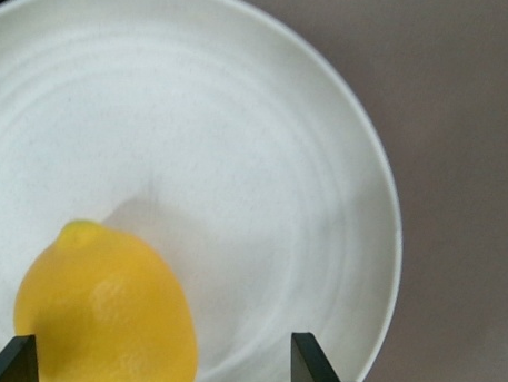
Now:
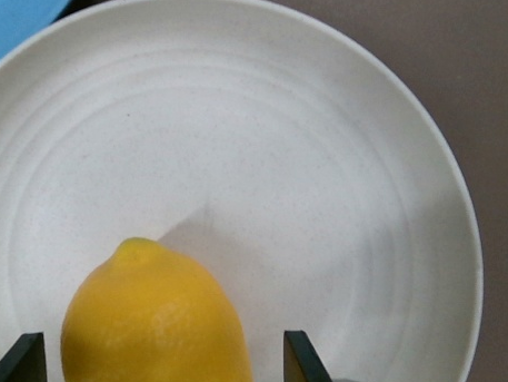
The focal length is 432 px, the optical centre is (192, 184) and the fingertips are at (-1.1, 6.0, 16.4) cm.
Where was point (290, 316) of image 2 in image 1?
[235, 281]
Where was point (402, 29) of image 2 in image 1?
[331, 2]
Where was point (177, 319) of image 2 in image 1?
[114, 296]
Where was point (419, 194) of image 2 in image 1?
[347, 161]
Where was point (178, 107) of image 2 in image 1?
[117, 89]
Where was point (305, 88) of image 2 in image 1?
[237, 65]
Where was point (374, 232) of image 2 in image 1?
[309, 198]
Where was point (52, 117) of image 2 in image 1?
out of view
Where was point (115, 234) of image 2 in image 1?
[66, 214]
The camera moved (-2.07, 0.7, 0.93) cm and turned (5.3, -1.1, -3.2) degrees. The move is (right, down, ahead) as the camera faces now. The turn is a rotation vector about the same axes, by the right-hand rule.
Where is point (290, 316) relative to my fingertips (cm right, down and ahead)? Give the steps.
Same point in image 1: (235, 281)
Lens distortion: small
Without the rotation = (235, 281) rotated by (-5.3, 1.1, 3.2) degrees = (238, 327)
Disparity in x = 238 - 290 = -52 px
Pixels from centre = 238 - 192 = 46 px
Depth = (focal length * move right - pixels from centre * move ahead) / disparity = (432 * (-2.07) - 46 * 0.93) / (-52) = (-894.24 - 42.78) / (-52) = -937.02 / (-52) = 18.0 cm
Right of the camera = (x - centre x) * depth / focal length = (290 - 192) * 18.0 / 432 = 4.1 cm
Down from the camera = (y - centre y) * depth / focal length = (316 - 184) * 18.0 / 432 = 5.5 cm
From the fingertips = (right, down, depth) - fingertips = (4.1, 5.5, 18.0) - (-1.1, 6.0, 16.4) = (5.2, -0.5, 1.6) cm
Between the fingers? no
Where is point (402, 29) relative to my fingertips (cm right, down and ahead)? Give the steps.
Same point in image 1: (331, 2)
Lens distortion: small
Without the rotation = (331, 2) rotated by (-5.3, 1.1, 3.2) degrees = (344, 54)
Disparity in x = 344 - 402 = -58 px
Pixels from centre = 344 - 192 = 152 px
Depth = (focal length * move right - pixels from centre * move ahead) / disparity = (432 * (-2.07) - 152 * 0.93) / (-58) = (-894.24 - 141.36) / (-58) = -1035.6 / (-58) = 17.9 cm
Right of the camera = (x - centre x) * depth / focal length = (402 - 192) * 17.9 / 432 = 8.7 cm
Down from the camera = (y - centre y) * depth / focal length = (29 - 184) * 17.9 / 432 = -6.4 cm
From the fingertips = (right, down, depth) - fingertips = (8.7, -6.4, 17.9) - (-1.1, 6.0, 16.4) = (9.8, -12.4, 1.5) cm
Between the fingers? no
